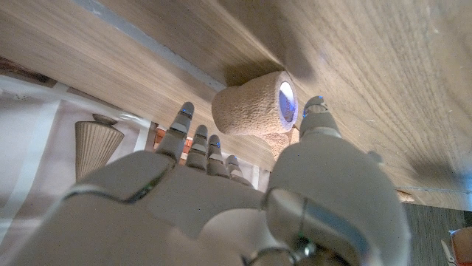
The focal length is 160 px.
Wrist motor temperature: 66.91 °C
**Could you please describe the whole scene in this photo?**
A pale robotic hand with jointed fingers reaches toward a tan, textured roll beside a wooden surface. A ribbed, tapered object stands against a light background on the left. The view is tilted and the surroundings are partly cut off.

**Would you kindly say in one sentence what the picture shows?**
The picture shows a robotic hand with its fingers and thumb near a rough-textured tan roll by a wooden surface.

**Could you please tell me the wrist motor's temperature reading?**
The wrist motor temperature reads 66.91 °C.

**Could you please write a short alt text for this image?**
A robot hand reaches toward a tan roll beside a wooden surface.

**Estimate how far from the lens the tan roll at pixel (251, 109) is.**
14.3 cm.

